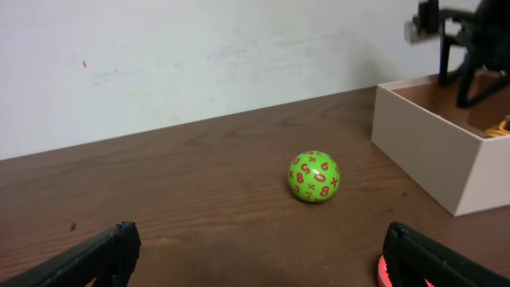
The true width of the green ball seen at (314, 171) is 0.063 meters.
